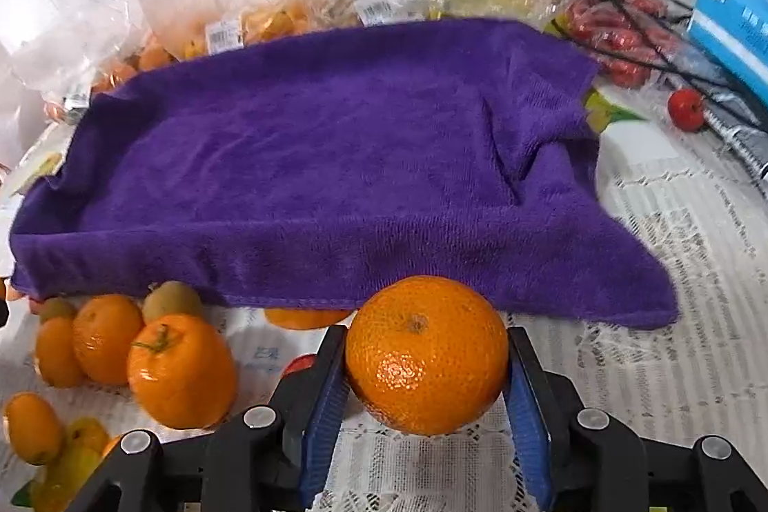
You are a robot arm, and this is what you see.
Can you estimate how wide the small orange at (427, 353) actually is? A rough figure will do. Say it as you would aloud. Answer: four centimetres
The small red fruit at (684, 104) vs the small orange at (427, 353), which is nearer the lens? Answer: the small orange
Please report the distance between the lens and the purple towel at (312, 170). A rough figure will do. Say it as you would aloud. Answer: twenty-three centimetres
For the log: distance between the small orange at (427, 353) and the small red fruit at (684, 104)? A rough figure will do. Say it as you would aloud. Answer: twenty-three centimetres
